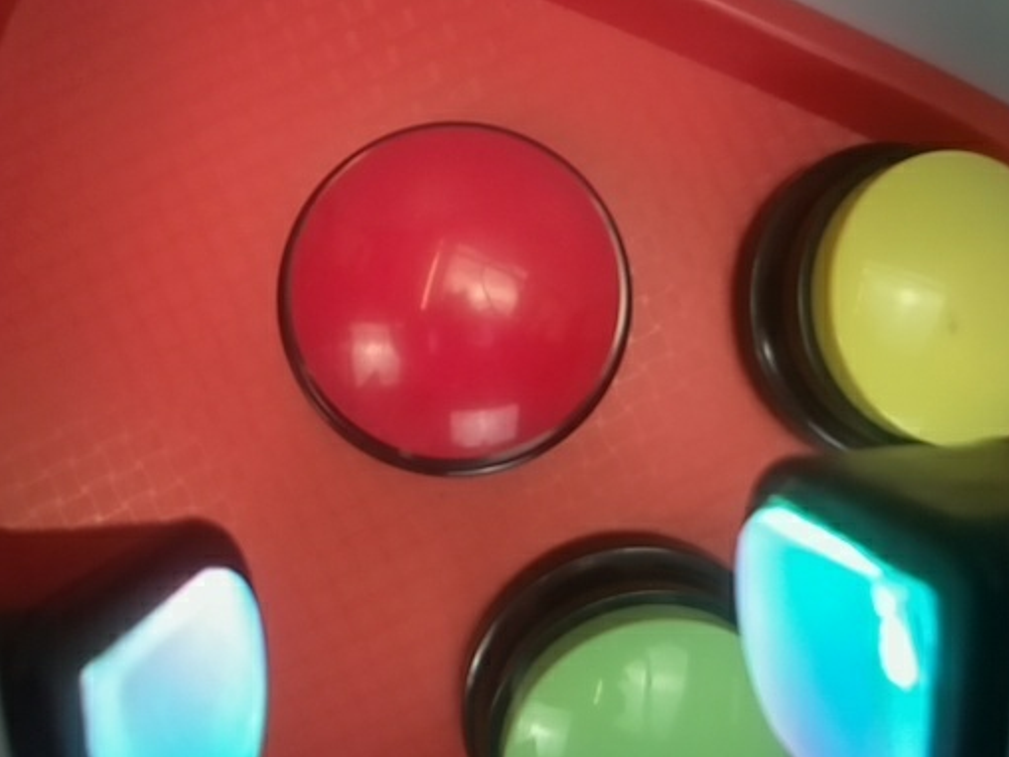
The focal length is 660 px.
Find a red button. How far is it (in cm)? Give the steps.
Location: (453, 299)
Edge pixels: (281, 298), (626, 298)
Apparent size = 626 - 281 = 345 px
True size ≈ 7.6 cm
Depth = focal length × true size / apparent size = 660 × 7.6 / 345 = 14.5 cm
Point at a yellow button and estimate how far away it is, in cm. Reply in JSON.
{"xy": [936, 299], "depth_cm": 14.4}
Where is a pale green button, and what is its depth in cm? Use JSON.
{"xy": [626, 714], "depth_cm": 14.0}
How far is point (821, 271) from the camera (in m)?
0.148
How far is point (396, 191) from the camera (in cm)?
13.8
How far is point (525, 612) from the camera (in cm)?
15.8
